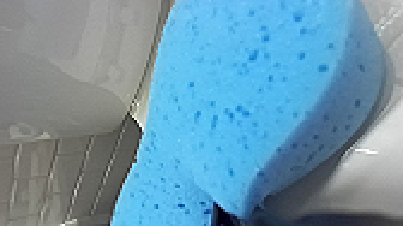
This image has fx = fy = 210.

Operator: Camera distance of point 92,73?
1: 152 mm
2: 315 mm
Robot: 2
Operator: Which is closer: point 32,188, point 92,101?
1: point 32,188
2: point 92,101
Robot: 2
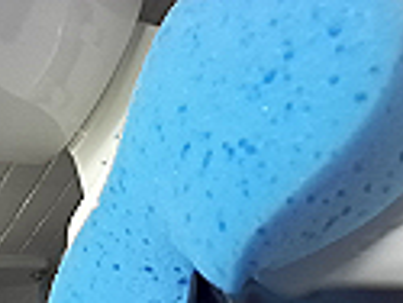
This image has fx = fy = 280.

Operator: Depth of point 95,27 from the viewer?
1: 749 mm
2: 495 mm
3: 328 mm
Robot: 3
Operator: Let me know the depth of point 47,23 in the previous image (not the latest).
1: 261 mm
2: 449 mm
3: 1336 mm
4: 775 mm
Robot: 1
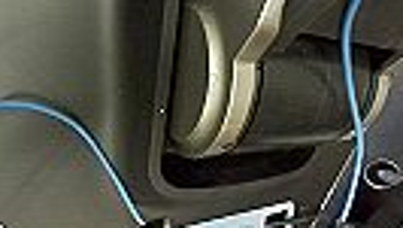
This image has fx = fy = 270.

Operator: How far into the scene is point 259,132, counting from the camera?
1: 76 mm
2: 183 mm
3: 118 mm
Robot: 2
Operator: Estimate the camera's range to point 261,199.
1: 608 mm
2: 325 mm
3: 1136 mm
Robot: 2
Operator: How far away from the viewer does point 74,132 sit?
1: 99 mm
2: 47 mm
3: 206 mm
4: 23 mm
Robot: 3
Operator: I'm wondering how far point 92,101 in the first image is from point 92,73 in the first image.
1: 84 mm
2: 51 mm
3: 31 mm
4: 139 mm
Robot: 2
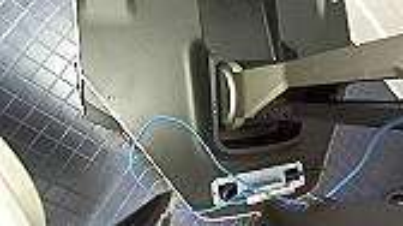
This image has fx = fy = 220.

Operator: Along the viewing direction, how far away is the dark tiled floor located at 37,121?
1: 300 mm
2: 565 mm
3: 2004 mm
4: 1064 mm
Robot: 2
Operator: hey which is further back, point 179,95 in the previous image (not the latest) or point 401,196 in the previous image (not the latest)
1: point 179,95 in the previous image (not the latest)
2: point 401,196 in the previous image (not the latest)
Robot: 2
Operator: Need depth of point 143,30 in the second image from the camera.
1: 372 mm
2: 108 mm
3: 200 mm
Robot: 1
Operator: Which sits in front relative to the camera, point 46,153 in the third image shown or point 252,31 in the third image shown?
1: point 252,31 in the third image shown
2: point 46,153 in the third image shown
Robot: 1
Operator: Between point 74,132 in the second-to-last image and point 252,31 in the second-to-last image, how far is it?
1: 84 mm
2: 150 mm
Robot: 2
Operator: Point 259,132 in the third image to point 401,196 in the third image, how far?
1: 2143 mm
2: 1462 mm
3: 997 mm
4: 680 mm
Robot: 3
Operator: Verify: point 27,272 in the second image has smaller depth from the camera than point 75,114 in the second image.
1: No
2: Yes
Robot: 1
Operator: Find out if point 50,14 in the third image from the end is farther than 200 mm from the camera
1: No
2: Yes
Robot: 2
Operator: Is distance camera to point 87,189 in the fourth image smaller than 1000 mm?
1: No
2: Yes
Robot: 2
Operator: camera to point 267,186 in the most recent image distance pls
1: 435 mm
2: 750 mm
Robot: 1
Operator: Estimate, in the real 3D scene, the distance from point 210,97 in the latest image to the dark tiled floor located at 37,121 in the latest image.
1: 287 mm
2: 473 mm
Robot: 2
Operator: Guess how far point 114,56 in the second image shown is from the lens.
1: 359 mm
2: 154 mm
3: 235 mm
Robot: 1
